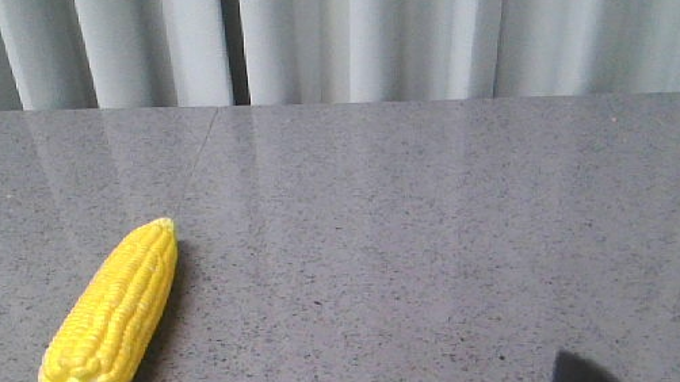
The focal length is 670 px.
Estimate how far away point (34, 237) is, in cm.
53.2
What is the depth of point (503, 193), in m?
0.569
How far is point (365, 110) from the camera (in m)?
0.730
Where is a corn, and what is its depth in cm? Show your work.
Location: (96, 350)
Endpoints: (79, 298), (152, 333)
Size in the image = √((152 − 79)² + (333 − 298)²) = 81 px
Physical size ≈ 4.6 cm
Depth = focal length × physical size / size in the image = 670 × 4.6 / 81 = 38.0 cm
